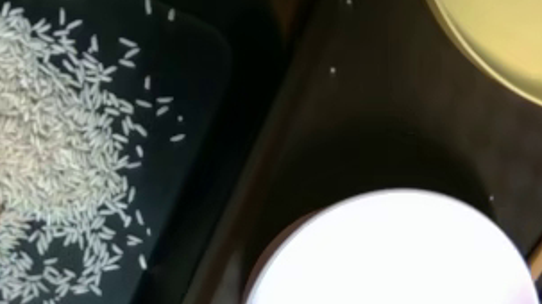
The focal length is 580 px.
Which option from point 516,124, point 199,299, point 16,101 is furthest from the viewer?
point 516,124

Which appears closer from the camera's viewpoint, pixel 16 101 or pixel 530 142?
pixel 16 101

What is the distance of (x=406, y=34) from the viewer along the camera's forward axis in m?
0.265

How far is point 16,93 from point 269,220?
0.116 meters

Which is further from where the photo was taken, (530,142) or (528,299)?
(530,142)

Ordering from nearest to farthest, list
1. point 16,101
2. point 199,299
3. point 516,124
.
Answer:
point 16,101 < point 199,299 < point 516,124

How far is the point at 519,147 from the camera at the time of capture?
282 mm

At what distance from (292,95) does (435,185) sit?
0.078m

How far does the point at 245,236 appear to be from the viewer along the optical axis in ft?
0.815

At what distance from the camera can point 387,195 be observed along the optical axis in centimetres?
21.8

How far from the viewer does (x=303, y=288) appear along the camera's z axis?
25.0cm

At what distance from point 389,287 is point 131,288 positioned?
112 mm

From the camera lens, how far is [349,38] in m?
0.258

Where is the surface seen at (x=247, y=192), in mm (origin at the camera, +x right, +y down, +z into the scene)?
(-11, 17, 247)

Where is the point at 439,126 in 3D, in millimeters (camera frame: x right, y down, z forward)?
(73, -11, 271)

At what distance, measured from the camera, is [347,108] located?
0.259 metres

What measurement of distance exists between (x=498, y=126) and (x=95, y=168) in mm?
181

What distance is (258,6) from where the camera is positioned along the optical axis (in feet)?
0.713

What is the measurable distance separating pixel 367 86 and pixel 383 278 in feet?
0.274

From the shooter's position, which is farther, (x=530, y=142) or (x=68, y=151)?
(x=530, y=142)

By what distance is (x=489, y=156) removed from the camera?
0.278 meters

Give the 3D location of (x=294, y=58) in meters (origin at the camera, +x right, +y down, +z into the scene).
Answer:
(0.009, -0.040, 0.251)

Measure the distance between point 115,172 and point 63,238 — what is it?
1.35 inches
